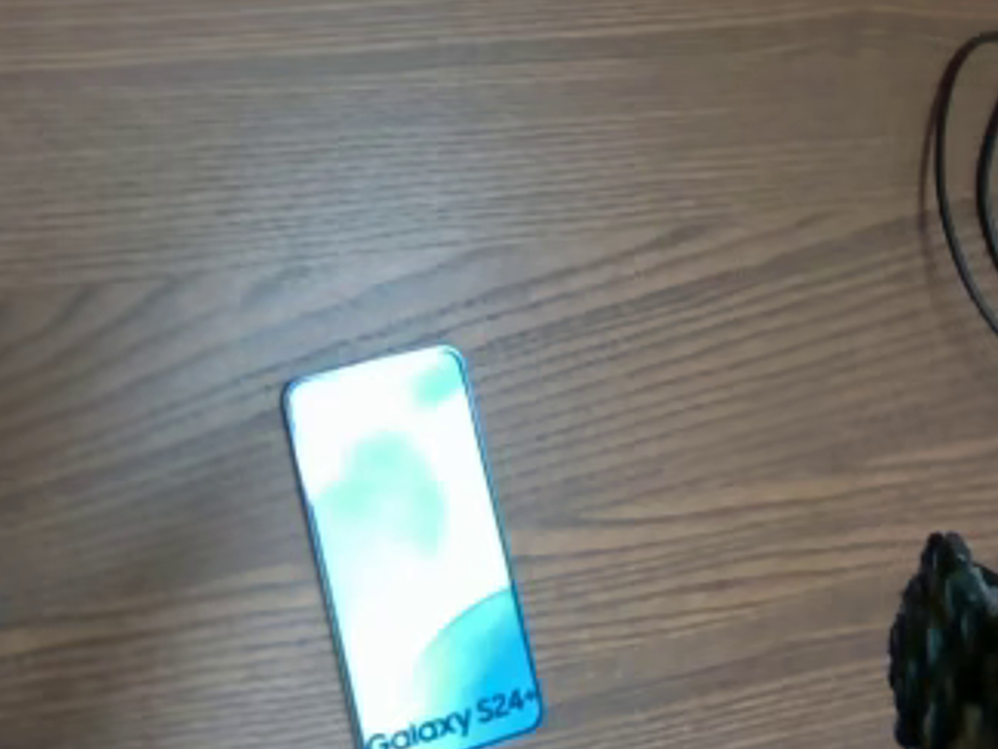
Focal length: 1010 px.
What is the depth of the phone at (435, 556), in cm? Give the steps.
True span: about 7.3 cm
Edge pixels: (326, 581), (503, 542)
Span in pixels = sqrt((503 - 326)^2 + (581 - 542)^2) = 181 px
Depth = focal length * true span / span in pixels = 1010 * 7.3 / 181 = 40.7 cm
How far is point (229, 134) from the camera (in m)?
0.420
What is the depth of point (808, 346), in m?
0.471
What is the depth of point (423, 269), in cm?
43.0
